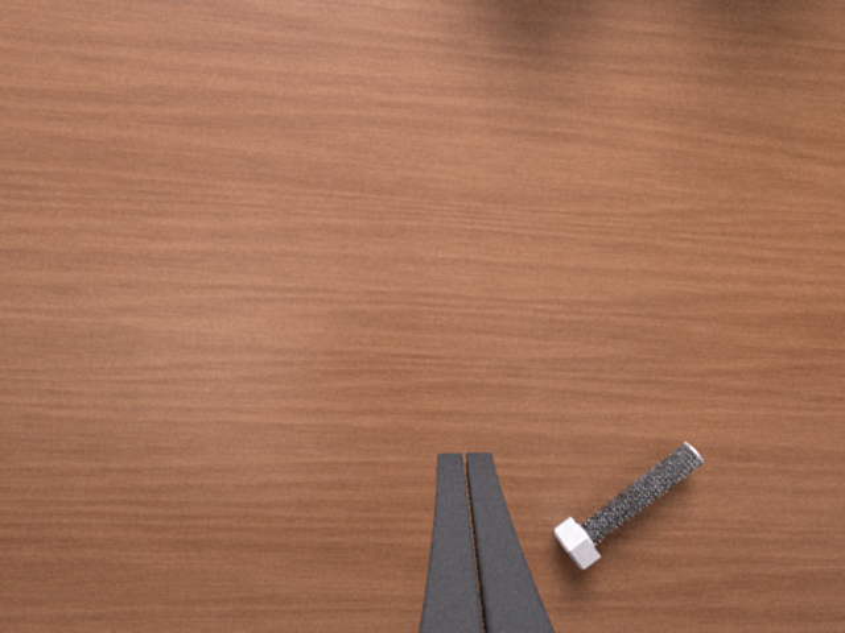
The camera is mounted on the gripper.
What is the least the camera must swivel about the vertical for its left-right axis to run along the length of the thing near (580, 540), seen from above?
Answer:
37°
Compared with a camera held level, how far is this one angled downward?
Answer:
79°
